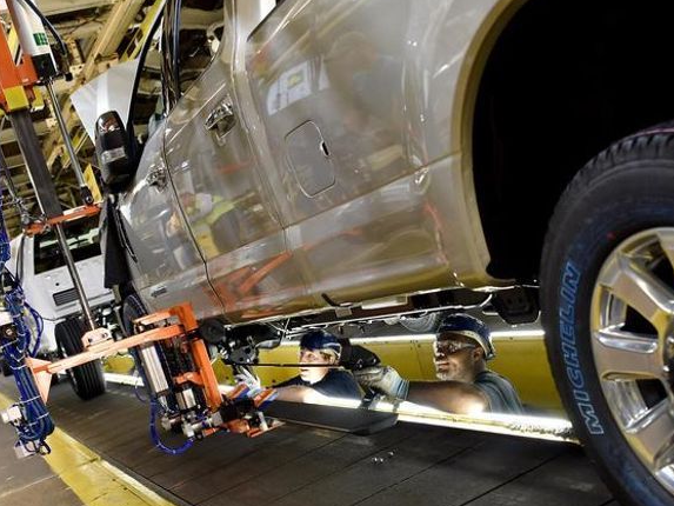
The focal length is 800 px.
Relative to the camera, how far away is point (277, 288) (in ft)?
9.13

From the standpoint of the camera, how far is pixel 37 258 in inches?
358

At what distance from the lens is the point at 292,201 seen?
7.95 ft

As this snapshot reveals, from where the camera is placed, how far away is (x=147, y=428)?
5289 millimetres

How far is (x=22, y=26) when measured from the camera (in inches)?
179

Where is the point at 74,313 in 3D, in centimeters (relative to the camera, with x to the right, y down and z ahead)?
(-289, 67, 882)

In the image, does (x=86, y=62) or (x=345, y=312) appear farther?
(x=86, y=62)

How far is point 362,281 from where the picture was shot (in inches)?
87.9

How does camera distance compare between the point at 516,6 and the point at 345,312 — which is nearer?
the point at 516,6

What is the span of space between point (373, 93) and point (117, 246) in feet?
10.7

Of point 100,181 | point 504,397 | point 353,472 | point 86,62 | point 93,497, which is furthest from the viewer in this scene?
point 86,62

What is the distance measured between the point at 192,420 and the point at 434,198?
209cm

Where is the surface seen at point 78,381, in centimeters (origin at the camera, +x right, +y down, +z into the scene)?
(-249, 124, 771)

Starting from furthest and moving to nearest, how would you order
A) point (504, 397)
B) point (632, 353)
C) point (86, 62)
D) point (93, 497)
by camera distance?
point (86, 62), point (93, 497), point (504, 397), point (632, 353)

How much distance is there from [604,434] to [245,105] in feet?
4.86

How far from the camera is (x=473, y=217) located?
174cm

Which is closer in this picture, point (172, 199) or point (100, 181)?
point (172, 199)

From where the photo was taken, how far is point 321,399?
327cm

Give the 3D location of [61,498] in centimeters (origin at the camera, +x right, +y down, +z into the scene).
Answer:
(-135, 120, 393)

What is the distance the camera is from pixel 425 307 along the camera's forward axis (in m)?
2.23

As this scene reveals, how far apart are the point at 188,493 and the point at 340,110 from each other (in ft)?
6.81

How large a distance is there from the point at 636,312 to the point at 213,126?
1688 mm

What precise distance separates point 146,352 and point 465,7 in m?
2.43
